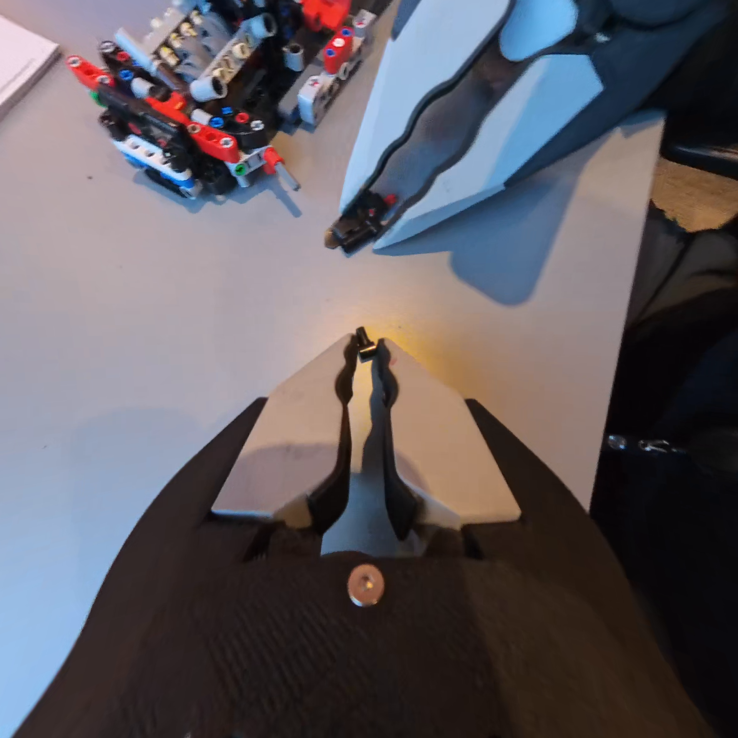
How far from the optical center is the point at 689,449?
0.169 m

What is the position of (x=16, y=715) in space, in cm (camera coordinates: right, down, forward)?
(-13.4, 13.2, 11.8)

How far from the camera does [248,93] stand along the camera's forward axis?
15.4 cm

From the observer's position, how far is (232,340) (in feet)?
0.495

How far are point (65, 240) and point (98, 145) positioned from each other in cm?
5.6

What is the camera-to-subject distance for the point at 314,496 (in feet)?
0.221

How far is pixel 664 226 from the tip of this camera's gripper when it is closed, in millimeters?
324

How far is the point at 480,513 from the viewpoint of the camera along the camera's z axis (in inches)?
2.54

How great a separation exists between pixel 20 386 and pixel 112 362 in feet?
0.128

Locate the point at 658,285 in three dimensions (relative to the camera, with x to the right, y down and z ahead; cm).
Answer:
(24.9, -7.2, 26.7)

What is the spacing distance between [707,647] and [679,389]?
13.7cm

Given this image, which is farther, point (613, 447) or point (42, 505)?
point (613, 447)

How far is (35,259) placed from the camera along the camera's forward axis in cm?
15.1

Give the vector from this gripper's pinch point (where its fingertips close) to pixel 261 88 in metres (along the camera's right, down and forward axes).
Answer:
(-0.053, -0.125, 0.002)

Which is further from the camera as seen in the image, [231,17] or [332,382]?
[231,17]

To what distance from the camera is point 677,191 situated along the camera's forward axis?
1026 millimetres

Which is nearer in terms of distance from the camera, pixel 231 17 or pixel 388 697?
pixel 388 697

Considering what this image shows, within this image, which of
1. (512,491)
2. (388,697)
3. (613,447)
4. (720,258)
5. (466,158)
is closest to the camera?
(388,697)

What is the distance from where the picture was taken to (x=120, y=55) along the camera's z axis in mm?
143

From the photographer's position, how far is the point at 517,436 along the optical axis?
0.500ft

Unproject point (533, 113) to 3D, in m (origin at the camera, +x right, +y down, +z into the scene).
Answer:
(0.063, -0.098, 0.119)

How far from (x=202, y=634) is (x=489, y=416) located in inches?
3.06

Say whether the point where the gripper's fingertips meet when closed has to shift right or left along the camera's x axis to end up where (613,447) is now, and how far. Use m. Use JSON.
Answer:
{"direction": "right", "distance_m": 0.161}

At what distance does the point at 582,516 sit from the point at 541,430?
99mm

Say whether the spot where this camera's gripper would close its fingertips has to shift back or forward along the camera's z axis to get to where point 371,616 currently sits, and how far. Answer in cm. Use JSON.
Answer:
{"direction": "back", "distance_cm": 10.6}

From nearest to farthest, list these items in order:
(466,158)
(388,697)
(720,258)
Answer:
(388,697), (466,158), (720,258)

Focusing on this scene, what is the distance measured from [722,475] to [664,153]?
239 mm
